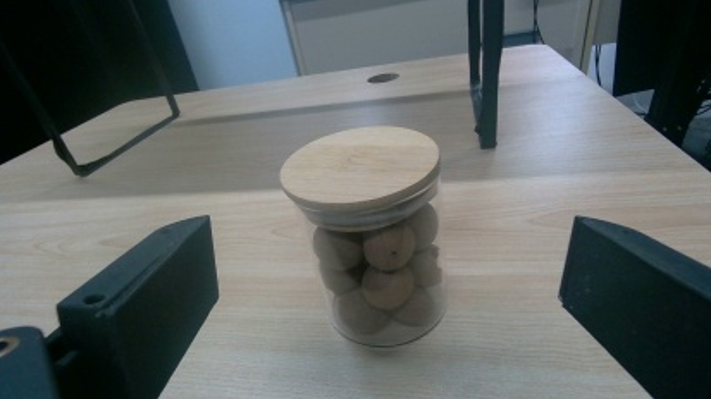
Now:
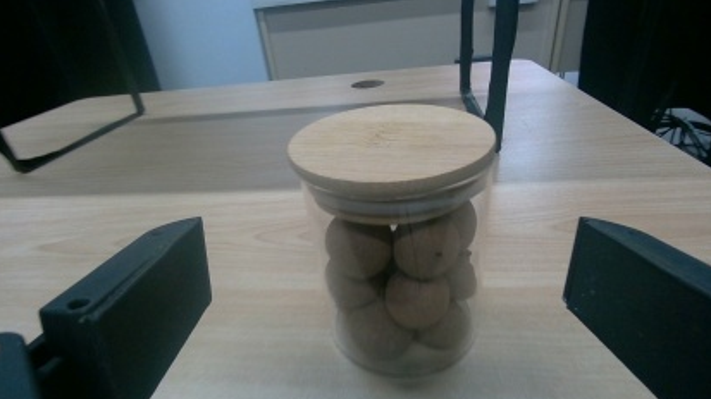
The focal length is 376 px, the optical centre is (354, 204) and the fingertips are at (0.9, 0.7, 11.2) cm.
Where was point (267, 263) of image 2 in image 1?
[281, 255]
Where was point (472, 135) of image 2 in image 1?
[421, 158]
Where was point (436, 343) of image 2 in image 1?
[406, 320]
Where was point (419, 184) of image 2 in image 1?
[370, 204]
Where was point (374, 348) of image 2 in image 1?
[355, 324]
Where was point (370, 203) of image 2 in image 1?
[338, 217]
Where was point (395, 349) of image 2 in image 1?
[371, 326]
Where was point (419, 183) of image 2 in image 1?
[370, 202]
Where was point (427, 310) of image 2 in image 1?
[393, 295]
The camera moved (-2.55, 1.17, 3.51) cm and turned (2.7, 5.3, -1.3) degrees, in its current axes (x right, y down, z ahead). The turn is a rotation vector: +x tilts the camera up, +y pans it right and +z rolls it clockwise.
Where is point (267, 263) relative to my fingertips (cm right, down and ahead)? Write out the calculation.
Same point in image 1: (281, 255)
Lens distortion: small
Corrected for the turn = (281, 255) rotated by (-2.7, -5.3, 1.3) degrees = (242, 272)
Parallax in x = 242 − 267 = -25 px
Pixels from centre = 242 − 354 = -112 px
Depth = (focal length × move right − pixels from centre × move ahead) ÷ parallax = (376 × (-2.55) − (-112) × 3.51) ÷ (-25) = (-958.8 − (-393.12)) ÷ (-25) = -565.68 ÷ (-25) = 22.6 cm
Right of the camera = (x − centre x) × depth ÷ focal length = (267 − 354) × 22.6 ÷ 376 = -5.2 cm
Down from the camera = (y − centre y) × depth ÷ focal length = (263 − 204) × 22.6 ÷ 376 = 3.5 cm
From the fingertips = (right, down, depth) − fingertips = (-5.2, 3.5, 22.6) − (0.9, 0.7, 11.2) = (-6.1, 2.8, 11.4) cm
If I closed now, would that point be between the fingertips? no
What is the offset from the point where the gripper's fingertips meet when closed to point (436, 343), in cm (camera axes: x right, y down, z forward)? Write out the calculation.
Same point in image 1: (406, 320)
Lens distortion: small
Corrected for the turn = (406, 320) rotated by (-2.7, -5.3, 1.3) degrees = (369, 339)
Parallax in x = 369 − 436 = -67 px
Pixels from centre = 369 − 354 = 15 px
Depth = (focal length × move right − pixels from centre × move ahead) ÷ parallax = (376 × (-2.55) − 15 × 3.51) ÷ (-67) = (-958.8 − 52.65) ÷ (-67) = -1011.45 ÷ (-67) = 15.1 cm
Right of the camera = (x − centre x) × depth ÷ focal length = (436 − 354) × 15.1 ÷ 376 = 3.3 cm
Down from the camera = (y − centre y) × depth ÷ focal length = (343 − 204) × 15.1 ÷ 376 = 5.6 cm
From the fingertips = (right, down, depth) − fingertips = (3.3, 5.6, 15.1) − (0.9, 0.7, 11.2) = (2.4, 4.9, 3.9) cm
If I closed now, would that point be between the fingertips? no
